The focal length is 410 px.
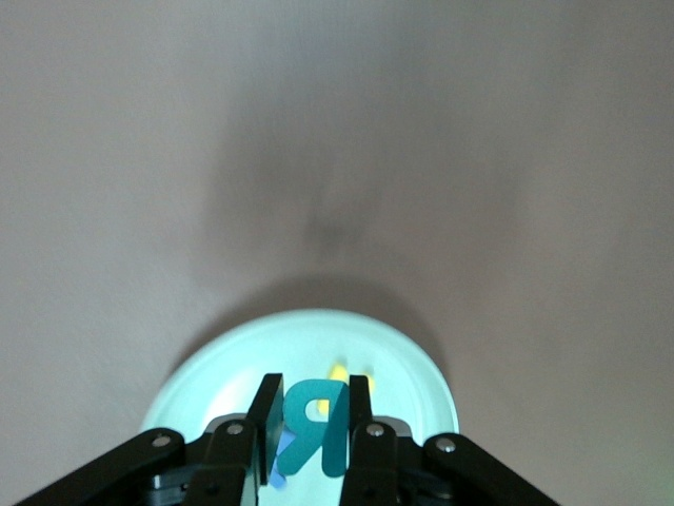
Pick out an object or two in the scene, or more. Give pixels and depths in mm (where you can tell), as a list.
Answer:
- yellow letter (338,373)
- pale mint plate (210,364): 235 mm

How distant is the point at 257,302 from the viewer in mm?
251

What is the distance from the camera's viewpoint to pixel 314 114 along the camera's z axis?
241 mm

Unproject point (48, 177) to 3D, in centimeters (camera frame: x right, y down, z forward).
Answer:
(-15.6, -4.3, 21.7)

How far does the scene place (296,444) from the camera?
138 mm

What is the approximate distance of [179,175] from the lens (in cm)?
23.1

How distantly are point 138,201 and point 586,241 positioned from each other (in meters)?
0.300

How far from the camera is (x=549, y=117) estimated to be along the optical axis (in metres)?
0.274

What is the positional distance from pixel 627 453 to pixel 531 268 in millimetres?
191

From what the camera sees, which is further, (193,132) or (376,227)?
(376,227)

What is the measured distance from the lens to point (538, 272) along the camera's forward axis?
29.0 centimetres

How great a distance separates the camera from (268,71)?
23.2 centimetres

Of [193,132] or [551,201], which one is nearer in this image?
[193,132]

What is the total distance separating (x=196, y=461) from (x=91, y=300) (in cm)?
16.2

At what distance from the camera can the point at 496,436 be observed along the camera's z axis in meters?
0.305

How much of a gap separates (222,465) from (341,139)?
196 mm

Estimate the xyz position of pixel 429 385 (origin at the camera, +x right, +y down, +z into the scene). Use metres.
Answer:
(0.057, 0.082, 0.261)

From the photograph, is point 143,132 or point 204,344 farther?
point 204,344
